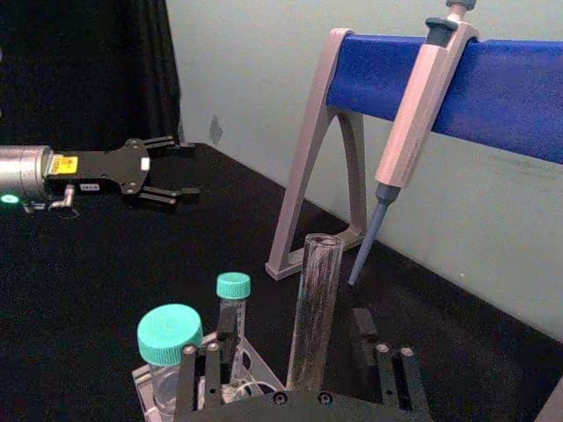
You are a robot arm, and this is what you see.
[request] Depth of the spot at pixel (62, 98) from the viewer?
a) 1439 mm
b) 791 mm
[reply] b
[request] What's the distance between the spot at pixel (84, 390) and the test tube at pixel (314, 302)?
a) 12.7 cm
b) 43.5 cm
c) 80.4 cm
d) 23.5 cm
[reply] d
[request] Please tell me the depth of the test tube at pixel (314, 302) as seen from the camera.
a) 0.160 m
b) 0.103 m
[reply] a
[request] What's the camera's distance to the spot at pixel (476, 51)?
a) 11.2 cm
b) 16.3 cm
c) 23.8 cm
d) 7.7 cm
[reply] c
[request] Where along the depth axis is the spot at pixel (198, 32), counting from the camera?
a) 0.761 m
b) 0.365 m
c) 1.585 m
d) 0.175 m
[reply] a
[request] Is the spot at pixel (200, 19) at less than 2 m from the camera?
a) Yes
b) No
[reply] a
